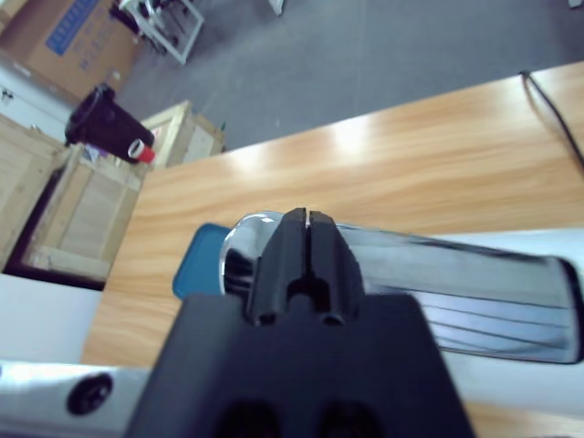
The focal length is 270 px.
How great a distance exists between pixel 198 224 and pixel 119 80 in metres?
4.37

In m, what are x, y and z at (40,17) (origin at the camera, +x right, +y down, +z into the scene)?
(-2.983, -2.468, 2.896)

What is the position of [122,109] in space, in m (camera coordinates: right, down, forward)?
(-0.804, -0.555, 1.221)

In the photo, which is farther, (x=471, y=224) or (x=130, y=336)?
(x=130, y=336)

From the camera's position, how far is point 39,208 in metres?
0.82

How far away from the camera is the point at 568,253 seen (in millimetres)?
130

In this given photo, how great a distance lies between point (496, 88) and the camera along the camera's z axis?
1.324 ft

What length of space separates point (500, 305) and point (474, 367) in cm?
3.4

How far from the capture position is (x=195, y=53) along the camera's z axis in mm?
3095

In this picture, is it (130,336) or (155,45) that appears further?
(155,45)

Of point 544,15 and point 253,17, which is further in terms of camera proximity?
point 253,17

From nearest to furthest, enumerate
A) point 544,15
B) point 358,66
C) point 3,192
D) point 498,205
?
point 498,205 < point 3,192 < point 544,15 < point 358,66

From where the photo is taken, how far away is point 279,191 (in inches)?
21.56

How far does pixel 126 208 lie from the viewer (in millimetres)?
1031

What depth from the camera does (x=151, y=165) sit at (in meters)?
1.22

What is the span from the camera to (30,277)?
780 mm

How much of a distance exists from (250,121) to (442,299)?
2168 mm

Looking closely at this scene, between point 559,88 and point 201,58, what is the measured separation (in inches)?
135.19

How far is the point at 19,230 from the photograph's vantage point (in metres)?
0.74

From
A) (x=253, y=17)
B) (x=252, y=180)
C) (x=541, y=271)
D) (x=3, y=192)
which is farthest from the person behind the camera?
(x=253, y=17)

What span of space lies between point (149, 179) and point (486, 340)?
0.92m

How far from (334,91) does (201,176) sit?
136.2 cm

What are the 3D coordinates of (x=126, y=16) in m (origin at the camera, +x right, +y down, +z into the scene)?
(-2.479, -3.078, 3.768)
